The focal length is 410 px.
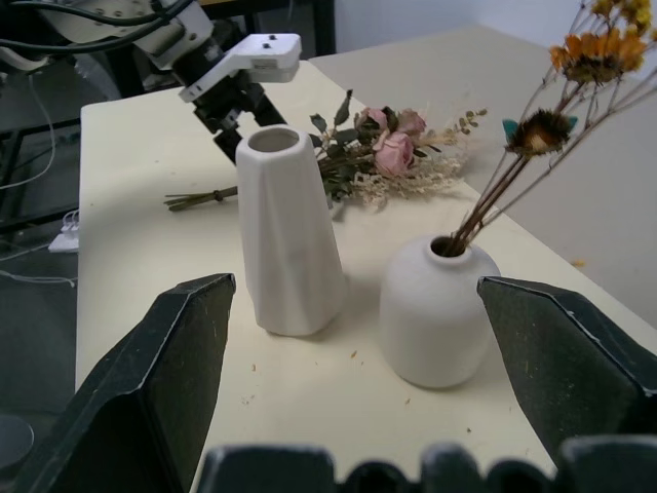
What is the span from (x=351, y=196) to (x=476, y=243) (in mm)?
139

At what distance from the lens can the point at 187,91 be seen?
34.6 centimetres

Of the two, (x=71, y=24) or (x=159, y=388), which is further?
(x=71, y=24)

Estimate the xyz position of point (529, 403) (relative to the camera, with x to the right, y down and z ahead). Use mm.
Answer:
(42, 32, 82)

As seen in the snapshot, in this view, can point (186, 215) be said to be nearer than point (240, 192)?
No

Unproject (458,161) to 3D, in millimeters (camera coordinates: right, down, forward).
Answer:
(159, -98, 476)

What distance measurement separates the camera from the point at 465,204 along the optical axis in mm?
422

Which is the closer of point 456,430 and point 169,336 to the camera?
point 169,336

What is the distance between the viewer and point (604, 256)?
0.360 m

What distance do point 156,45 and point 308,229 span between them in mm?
202

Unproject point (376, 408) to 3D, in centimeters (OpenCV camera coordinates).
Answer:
(3.5, 10.8, 26.7)

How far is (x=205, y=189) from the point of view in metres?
0.461

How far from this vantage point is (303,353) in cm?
29.9

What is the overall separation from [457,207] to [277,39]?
23.7 cm

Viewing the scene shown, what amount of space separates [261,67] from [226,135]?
0.228 feet

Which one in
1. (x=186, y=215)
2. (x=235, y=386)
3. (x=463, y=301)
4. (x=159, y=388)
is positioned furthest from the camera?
(x=186, y=215)

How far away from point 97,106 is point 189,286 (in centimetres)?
71.3

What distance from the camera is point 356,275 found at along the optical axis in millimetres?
353

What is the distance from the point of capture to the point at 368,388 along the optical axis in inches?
10.91

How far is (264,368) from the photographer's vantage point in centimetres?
29.1

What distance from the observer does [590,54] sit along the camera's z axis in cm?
17.3

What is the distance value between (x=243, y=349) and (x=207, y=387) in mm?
231

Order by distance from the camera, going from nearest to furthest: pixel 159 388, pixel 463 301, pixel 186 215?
pixel 159 388 < pixel 463 301 < pixel 186 215
